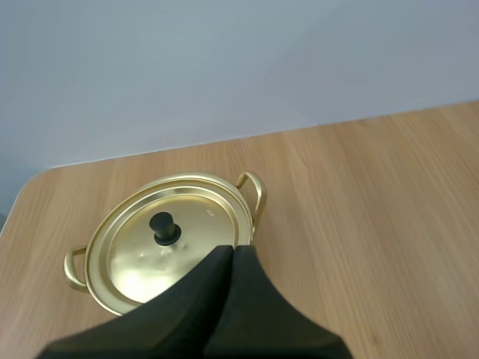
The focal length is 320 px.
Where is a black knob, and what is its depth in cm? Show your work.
Location: (168, 232)
Edge pixels: (154, 215), (173, 242)
Span in the image = √((173 − 154)² + (242 − 215)²) = 33 px
Physical span ≈ 3.3 cm
Depth = focal length × physical span ÷ span in the image = 320 × 3.3 ÷ 33 = 32.0 cm
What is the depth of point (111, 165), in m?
0.509
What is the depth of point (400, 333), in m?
0.325
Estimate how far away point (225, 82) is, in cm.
44.2
